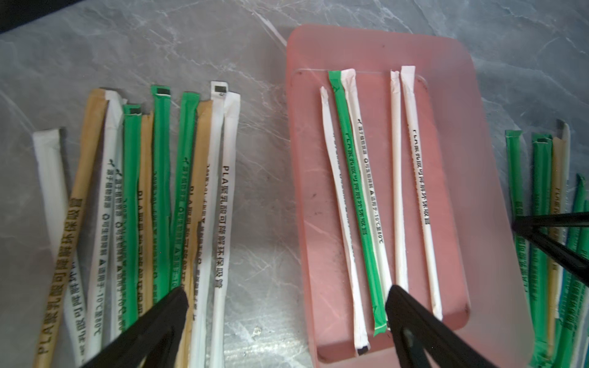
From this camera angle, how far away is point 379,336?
0.18 m

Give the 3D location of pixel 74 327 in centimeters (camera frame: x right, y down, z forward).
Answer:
(-14.4, 9.2, 13.8)

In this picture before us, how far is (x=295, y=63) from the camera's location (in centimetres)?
20.1

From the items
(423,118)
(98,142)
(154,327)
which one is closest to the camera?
(154,327)

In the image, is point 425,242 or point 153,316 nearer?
point 153,316

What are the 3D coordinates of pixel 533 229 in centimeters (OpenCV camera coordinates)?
(25.9, 4.8, 21.7)

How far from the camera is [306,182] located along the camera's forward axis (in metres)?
0.19

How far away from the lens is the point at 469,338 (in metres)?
0.19

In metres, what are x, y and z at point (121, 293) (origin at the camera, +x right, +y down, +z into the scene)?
(-0.119, 0.075, 0.146)

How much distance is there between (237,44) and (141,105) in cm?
10.1

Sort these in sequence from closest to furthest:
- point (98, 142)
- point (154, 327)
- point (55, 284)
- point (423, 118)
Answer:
point (154, 327)
point (55, 284)
point (98, 142)
point (423, 118)

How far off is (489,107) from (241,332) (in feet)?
1.18

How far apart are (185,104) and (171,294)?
14.8cm

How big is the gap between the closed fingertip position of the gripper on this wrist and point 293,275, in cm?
8.5

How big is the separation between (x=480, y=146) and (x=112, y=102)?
0.33 metres

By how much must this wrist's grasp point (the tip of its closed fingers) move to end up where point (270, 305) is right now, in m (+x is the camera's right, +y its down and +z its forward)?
(-0.016, 0.046, 0.074)

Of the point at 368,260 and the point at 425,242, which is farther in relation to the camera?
the point at 425,242

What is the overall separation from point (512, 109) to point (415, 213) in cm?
20.5

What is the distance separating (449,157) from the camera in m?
0.22

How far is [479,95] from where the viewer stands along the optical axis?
0.20 meters

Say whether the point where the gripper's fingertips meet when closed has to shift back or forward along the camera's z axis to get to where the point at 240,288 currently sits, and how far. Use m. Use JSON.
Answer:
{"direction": "forward", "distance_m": 0.072}

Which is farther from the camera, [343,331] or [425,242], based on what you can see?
[425,242]

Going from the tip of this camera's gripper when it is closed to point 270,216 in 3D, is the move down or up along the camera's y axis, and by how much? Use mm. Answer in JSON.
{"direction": "up", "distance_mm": 21}

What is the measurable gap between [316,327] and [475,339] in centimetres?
15.4

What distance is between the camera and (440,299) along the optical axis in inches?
7.88

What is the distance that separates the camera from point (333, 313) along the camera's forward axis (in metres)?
0.18

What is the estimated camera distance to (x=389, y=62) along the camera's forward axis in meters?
0.21
